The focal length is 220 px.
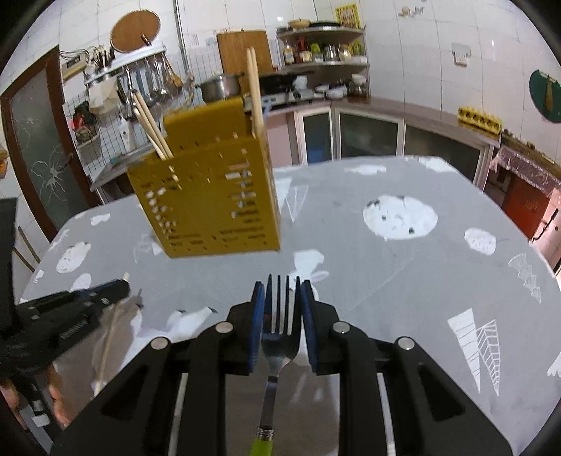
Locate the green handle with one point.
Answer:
[259, 445]

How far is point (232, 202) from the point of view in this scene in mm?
212

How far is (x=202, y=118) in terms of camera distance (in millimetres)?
224

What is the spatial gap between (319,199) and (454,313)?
9.22 inches

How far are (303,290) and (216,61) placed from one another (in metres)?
1.77

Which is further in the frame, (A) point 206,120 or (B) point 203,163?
(A) point 206,120

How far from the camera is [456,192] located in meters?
0.29

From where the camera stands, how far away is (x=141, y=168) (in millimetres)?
184

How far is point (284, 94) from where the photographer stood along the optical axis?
1.17 meters

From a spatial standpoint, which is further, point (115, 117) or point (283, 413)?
point (115, 117)

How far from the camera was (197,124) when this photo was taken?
0.749ft

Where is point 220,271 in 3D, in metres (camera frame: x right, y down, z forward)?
(-0.069, 0.047, 0.234)

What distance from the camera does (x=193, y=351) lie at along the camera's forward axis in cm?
6.1

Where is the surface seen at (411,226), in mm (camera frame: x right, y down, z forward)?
(167, -5, 242)

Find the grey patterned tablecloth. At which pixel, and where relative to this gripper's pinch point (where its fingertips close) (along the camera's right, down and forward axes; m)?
(385,280), offset (0.102, 0.013, 0.062)

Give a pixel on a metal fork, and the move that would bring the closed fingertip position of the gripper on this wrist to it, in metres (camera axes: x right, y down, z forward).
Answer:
(279, 336), offset (-0.002, 0.022, -0.021)

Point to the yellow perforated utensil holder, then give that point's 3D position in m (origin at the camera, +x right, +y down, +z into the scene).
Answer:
[214, 207], at (-0.069, -0.024, 0.215)

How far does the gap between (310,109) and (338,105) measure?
206mm

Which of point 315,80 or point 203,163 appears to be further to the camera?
point 315,80

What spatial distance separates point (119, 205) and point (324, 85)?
194.5 centimetres

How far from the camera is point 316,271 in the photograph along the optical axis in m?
0.21
